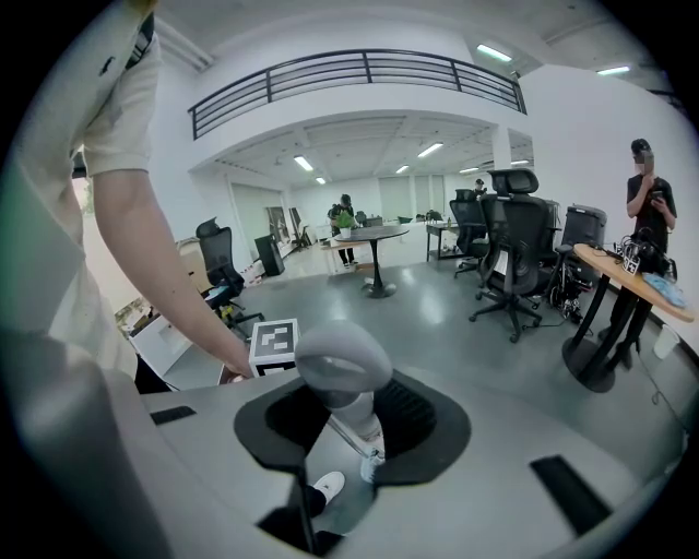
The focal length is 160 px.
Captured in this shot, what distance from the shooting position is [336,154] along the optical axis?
13.078 ft

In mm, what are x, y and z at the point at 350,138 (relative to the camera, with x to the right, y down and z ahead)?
(-41, -3267, 3086)

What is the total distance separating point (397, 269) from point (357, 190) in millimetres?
4636

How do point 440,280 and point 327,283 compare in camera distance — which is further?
point 327,283

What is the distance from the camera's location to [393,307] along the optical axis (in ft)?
5.627

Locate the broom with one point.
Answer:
(343, 371)

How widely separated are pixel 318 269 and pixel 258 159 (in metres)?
3.163

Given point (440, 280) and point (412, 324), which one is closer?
point (412, 324)

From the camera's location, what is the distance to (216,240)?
146.8 cm

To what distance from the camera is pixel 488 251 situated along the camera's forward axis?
3.654ft

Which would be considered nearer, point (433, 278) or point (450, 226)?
point (433, 278)

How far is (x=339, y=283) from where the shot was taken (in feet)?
8.335

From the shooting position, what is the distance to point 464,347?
104.8 centimetres

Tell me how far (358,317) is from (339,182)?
5.957 m

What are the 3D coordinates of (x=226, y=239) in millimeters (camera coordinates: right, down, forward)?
(-1304, -431, 1458)

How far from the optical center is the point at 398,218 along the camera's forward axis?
6103 mm

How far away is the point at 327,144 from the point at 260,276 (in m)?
3.647

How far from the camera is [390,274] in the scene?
253.3cm
